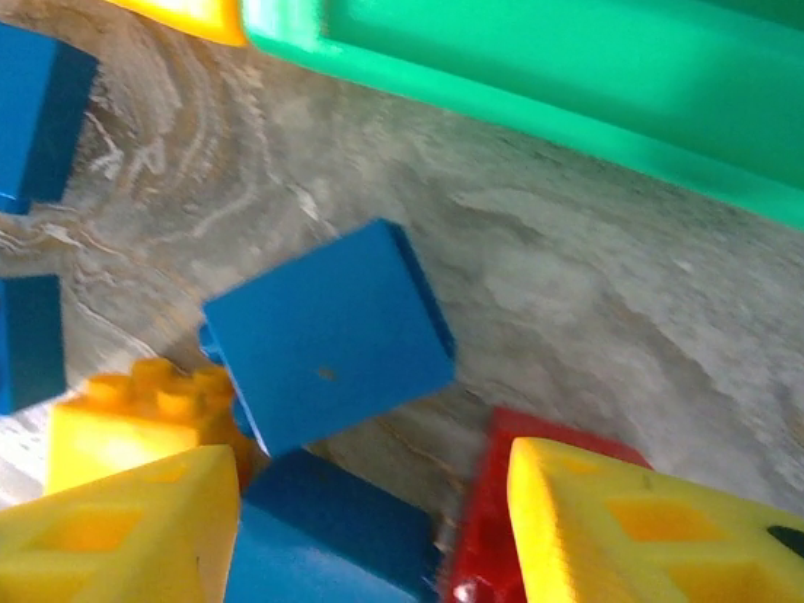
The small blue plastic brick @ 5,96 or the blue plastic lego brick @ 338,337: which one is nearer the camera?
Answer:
It's the blue plastic lego brick.
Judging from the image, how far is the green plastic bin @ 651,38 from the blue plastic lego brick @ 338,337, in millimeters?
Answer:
About 69 mm, straight-line.
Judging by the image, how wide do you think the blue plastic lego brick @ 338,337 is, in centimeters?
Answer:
It measures about 4.0 cm.
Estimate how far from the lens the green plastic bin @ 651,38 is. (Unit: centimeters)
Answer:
Roughly 8.3 cm from the viewpoint.
